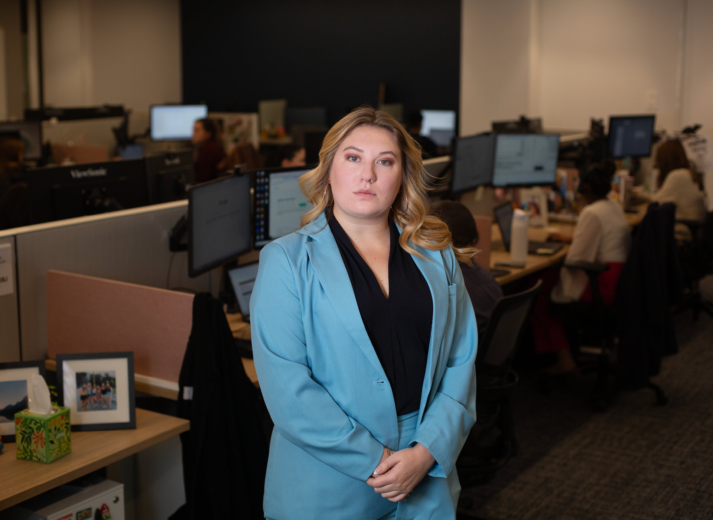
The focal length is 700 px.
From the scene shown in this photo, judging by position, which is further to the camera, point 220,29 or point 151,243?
point 220,29

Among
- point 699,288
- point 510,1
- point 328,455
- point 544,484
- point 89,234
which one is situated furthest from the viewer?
point 510,1

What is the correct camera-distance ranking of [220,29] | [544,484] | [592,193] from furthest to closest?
[220,29] > [592,193] > [544,484]

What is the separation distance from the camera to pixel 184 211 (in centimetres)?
252

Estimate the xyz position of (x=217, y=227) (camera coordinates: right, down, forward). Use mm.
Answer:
(-471, -111, 2350)

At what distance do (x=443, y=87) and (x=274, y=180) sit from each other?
553cm

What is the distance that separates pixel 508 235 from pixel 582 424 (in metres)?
1.05

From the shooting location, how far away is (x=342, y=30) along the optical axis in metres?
8.51

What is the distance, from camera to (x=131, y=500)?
2.15 m

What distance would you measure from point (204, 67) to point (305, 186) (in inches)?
356

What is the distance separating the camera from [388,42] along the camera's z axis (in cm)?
814

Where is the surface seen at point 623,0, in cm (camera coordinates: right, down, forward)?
(245, -238, 638)

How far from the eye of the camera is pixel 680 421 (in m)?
3.24

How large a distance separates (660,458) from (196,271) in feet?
6.71

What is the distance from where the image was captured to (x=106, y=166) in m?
2.86

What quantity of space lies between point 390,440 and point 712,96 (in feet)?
19.4

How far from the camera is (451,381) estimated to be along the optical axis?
4.66ft

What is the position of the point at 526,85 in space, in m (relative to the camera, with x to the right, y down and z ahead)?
(1.65, -1.70, 6.79)

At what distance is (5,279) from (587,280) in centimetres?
259

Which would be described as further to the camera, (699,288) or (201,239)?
(699,288)

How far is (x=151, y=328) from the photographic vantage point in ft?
6.56

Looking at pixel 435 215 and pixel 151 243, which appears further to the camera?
pixel 151 243

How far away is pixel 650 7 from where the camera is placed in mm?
6254
